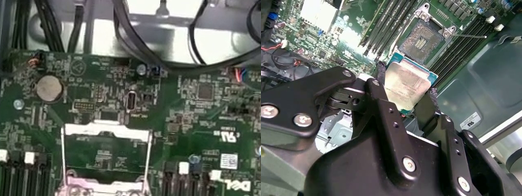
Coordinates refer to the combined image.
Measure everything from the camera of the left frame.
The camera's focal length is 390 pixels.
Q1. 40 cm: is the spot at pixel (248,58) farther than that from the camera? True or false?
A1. false

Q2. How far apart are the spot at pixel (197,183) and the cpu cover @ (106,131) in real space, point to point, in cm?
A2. about 8.1 cm

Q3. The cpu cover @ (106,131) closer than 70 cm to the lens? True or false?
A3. true

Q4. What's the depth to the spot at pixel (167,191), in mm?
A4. about 293 mm

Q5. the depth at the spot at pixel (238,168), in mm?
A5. about 300 mm

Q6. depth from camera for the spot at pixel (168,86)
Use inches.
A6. about 12.1 in

